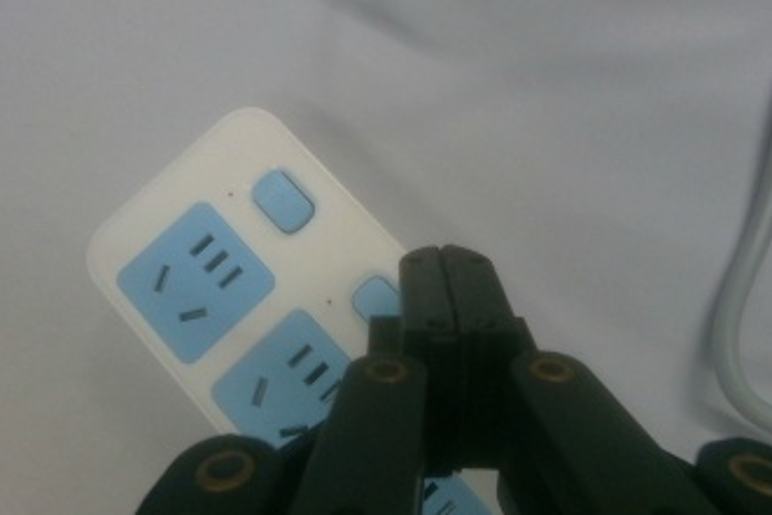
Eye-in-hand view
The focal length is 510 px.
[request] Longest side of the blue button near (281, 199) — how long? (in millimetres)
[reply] Roughly 18 mm.
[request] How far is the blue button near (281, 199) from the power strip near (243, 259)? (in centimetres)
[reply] Roughly 2.0 cm.
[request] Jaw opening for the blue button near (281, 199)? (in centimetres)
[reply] Roughly 1.2 cm.
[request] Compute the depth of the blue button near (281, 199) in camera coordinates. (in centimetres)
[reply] Roughly 14.3 cm.
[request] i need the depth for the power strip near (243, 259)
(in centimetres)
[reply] Roughly 14.1 cm.
